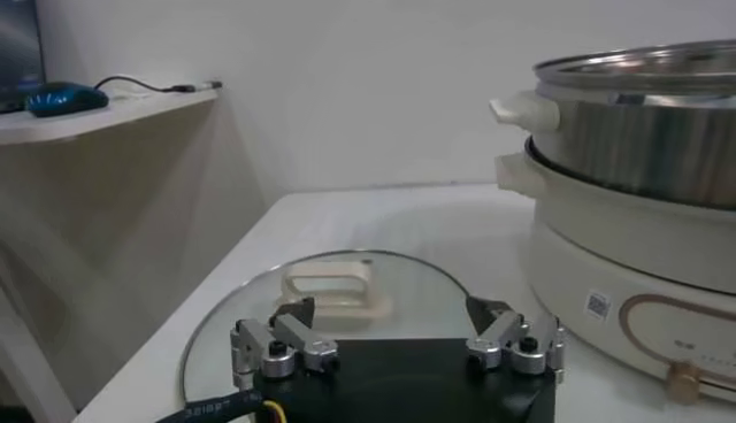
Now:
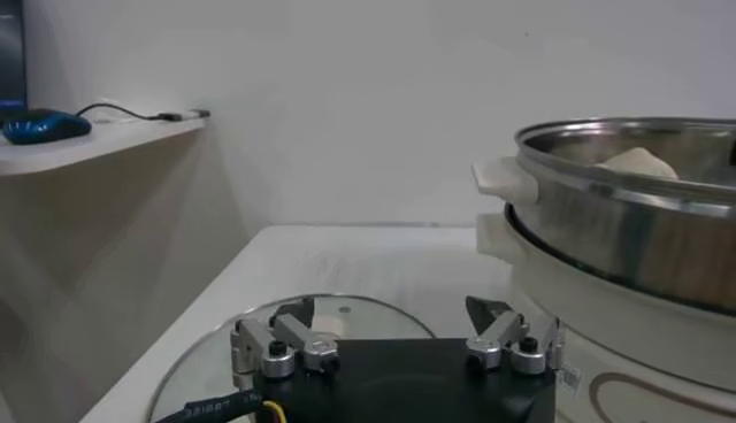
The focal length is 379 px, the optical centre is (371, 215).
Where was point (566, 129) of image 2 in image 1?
[587, 63]
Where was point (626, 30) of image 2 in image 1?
out of view
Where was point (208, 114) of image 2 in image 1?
[220, 85]
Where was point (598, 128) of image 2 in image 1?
[622, 60]
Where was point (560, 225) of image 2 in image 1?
[584, 147]
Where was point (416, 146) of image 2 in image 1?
[431, 103]
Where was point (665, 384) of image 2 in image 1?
[700, 299]
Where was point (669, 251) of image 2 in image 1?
[704, 153]
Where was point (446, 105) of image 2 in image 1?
[460, 57]
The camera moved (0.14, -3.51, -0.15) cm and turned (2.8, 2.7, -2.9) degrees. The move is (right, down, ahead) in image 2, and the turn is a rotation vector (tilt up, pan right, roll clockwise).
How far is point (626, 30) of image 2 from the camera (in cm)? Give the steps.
Same point in image 1: out of view, so can't triangulate
Depth by eye ≈ 55.6 cm
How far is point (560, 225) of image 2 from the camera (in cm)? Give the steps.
Same point in image 1: (584, 147)
Lens distortion: small
Corrected for the turn = (584, 147) rotated by (-2.8, -2.7, 2.9) degrees = (562, 177)
Shift in y = 177 − 225 = -48 px
Pixels from centre = 177 − 215 = -38 px
Depth = (focal length × move down − pixels from centre × move ahead) ÷ shift = (379 × (-3.51) − (-38) × (-0.15)) ÷ (-48) = (-1330.29 − 5.7) ÷ (-48) = -1335.99 ÷ (-48) = 27.8 cm
